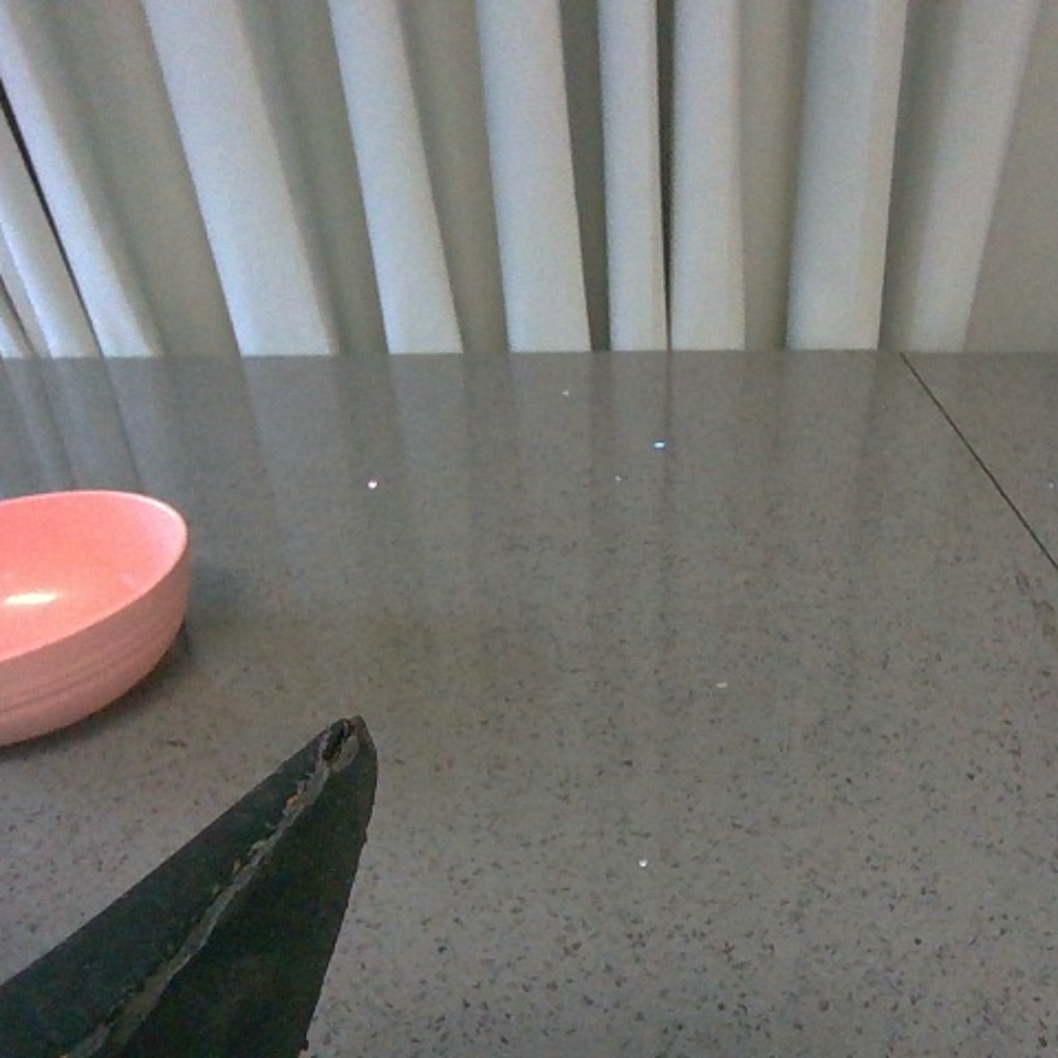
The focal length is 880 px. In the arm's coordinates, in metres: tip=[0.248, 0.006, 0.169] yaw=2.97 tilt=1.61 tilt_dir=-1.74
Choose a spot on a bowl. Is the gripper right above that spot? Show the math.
Bowl: pixel (54, 589)
Spot straight below the gripper: below the picture
Error right in the picture ≈ -0.271 m
Error up in the picture ≈ 0.254 m
Picture right, in the arm's axes = (cos(yaw), sin(yaw)) = (cos(2.97), sin(2.97)) = (-0.985, 0.171)
Picture up, in the arm's axes = (-sin(yaw), cos(yaw)) = (-0.171, -0.985)
Move = error right × picture right + error up × picture up = -0.271 × (-0.985, 0.171) + 0.254 × (-0.171, -0.985) = (0.224, -0.297) m
Target = tip + move = (0.248, 0.006) + (0.224, -0.297) = (0.472, -0.291) m
Length of the move = √(0.224² + (-0.297)²) = 0.372 m
Lined up (within 0.02 m)? 0.372 ≥ 0.02, so no
